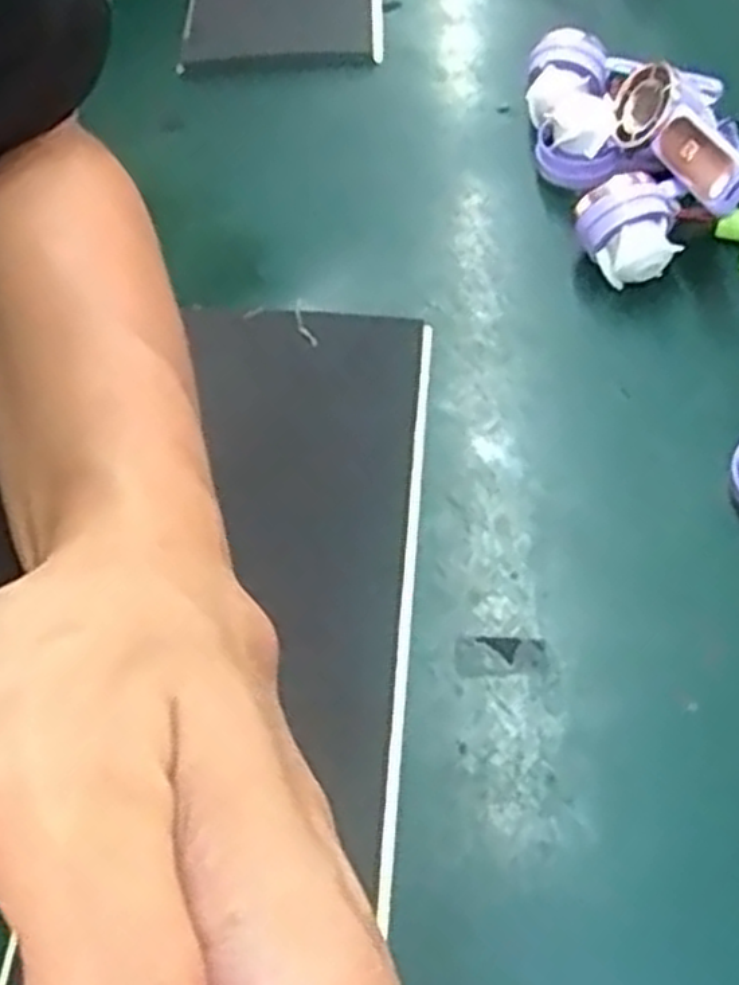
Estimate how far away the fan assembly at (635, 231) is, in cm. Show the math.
Endpoints: (619, 173), (619, 291)
Real span ≈ 5.1 cm
Apparent span = 291 - 173 = 118 px
Focal length ≈ 1020 px
Distance = focal length × real span / apparent span = 1020 × 5.1 / 118 = 44.1 cm
